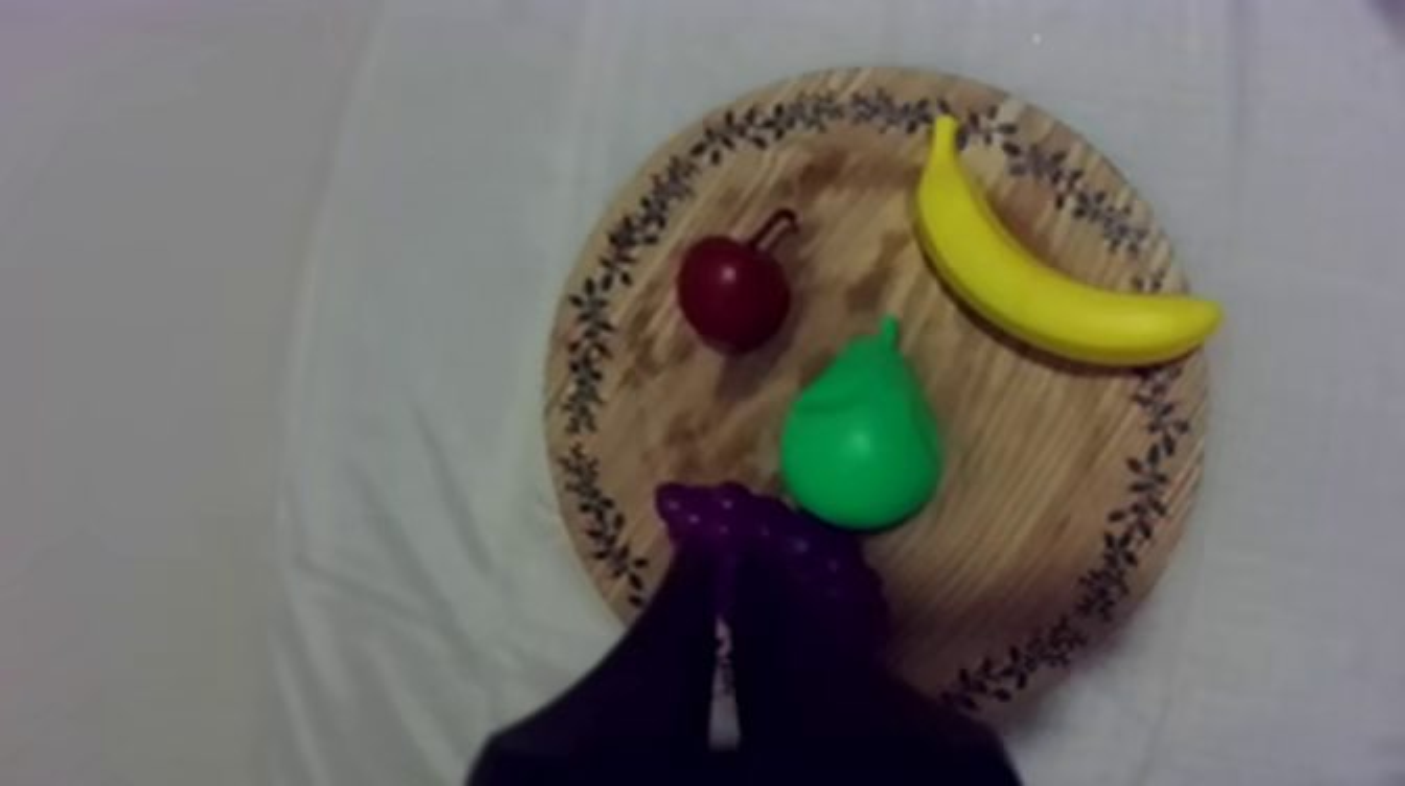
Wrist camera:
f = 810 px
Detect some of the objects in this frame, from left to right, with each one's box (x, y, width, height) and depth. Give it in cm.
1. round wooden plate: [546, 69, 660, 644]; 33.9 cm
2. red toy cherry: [675, 209, 122, 144]; 36.2 cm
3. green toy pear: [780, 318, 163, 213]; 32.0 cm
4. yellow toy banana: [916, 115, 305, 251]; 33.1 cm

